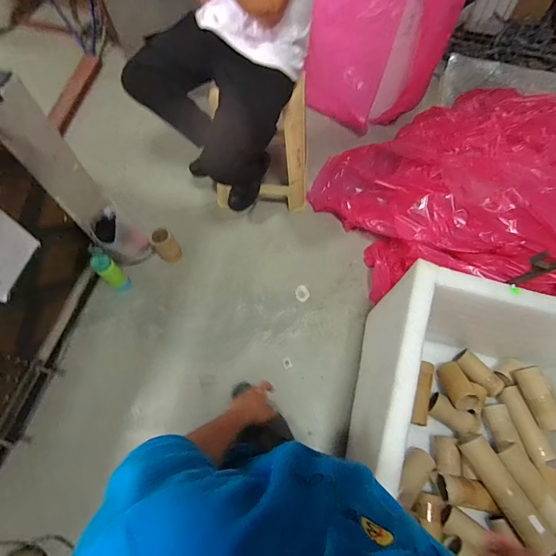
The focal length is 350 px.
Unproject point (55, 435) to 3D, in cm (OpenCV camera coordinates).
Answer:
(-82.1, 58.1, 127.8)

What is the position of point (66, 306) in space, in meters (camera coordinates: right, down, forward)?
(-0.792, 0.106, 1.303)

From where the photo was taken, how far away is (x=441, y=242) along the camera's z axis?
1378mm

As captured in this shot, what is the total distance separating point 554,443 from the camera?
3.577 feet

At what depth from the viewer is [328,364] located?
1350 mm

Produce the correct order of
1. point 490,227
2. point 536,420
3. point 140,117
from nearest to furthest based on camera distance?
point 536,420 < point 490,227 < point 140,117

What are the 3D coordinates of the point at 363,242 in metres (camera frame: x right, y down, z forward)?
(0.403, -0.168, 1.617)

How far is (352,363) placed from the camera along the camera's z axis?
1.349 m

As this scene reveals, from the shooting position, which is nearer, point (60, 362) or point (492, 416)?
point (492, 416)

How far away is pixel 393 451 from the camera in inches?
29.62

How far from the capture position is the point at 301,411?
1.301m

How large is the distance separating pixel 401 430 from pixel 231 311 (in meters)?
0.867

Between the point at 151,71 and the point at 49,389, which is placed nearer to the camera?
the point at 151,71

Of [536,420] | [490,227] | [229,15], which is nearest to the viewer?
[229,15]

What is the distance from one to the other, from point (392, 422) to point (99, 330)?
3.855ft

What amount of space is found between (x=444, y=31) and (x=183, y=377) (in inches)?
74.27

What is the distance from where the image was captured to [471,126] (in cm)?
169.2

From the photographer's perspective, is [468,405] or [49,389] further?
[49,389]

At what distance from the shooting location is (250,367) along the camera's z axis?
4.495ft

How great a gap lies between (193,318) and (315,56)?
1.371 metres

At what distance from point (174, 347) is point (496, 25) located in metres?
2.476

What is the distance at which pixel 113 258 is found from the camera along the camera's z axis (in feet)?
4.639

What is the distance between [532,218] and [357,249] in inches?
25.71
